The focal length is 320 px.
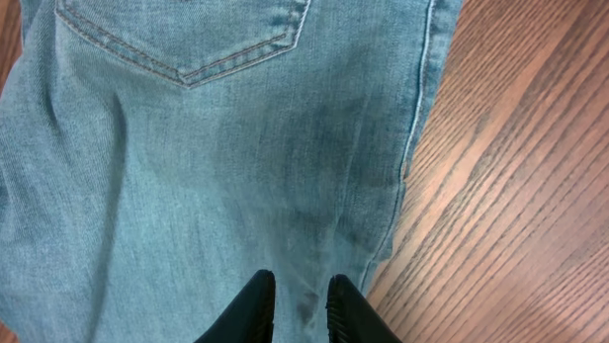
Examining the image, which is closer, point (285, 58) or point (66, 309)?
point (285, 58)

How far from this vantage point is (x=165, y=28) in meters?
0.174

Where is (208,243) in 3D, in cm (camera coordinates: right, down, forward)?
(-6.3, 4.7, 21.0)

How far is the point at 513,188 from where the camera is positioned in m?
0.199

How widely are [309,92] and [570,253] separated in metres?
0.201

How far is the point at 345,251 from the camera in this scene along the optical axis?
0.674 feet

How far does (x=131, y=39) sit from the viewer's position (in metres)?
0.177

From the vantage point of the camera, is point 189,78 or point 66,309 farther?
point 66,309

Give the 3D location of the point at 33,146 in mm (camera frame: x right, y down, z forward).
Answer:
(-158, -14, 185)

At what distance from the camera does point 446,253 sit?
211 mm

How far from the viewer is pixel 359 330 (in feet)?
0.197

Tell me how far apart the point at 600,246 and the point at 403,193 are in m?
0.137

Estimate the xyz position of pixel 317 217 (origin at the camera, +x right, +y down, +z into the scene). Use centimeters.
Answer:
(0.8, 2.9, 20.0)

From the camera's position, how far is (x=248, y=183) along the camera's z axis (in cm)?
19.6

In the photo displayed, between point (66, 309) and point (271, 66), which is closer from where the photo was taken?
point (271, 66)

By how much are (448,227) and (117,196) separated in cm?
21.2

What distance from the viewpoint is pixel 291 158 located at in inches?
7.59

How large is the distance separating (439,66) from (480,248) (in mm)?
120

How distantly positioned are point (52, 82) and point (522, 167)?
283 mm

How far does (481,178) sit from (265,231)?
13.8 cm

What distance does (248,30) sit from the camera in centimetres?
17.4
